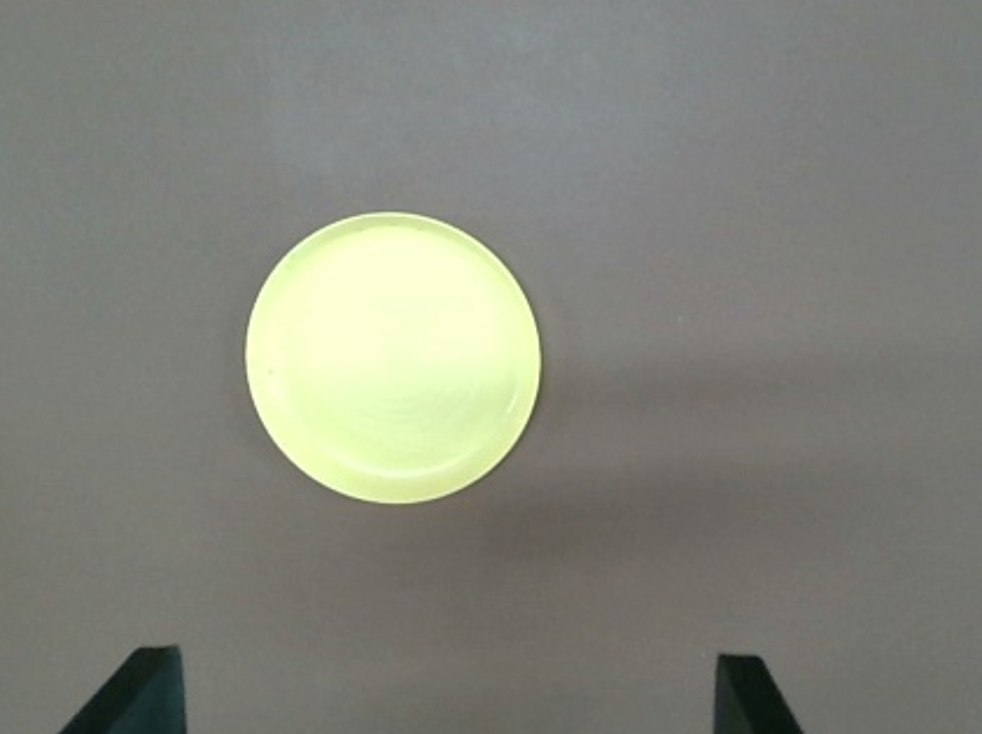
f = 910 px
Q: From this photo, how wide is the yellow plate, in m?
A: Around 0.19 meters.
